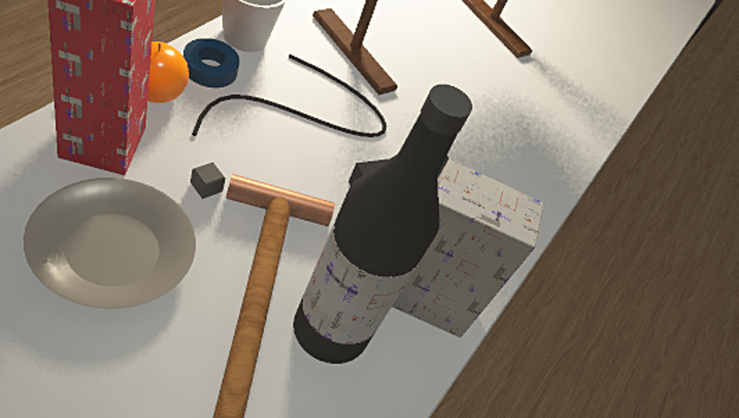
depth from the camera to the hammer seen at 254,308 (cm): 64
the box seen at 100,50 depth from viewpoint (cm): 60
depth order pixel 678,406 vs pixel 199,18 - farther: pixel 199,18
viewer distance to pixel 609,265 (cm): 204
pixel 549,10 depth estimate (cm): 119
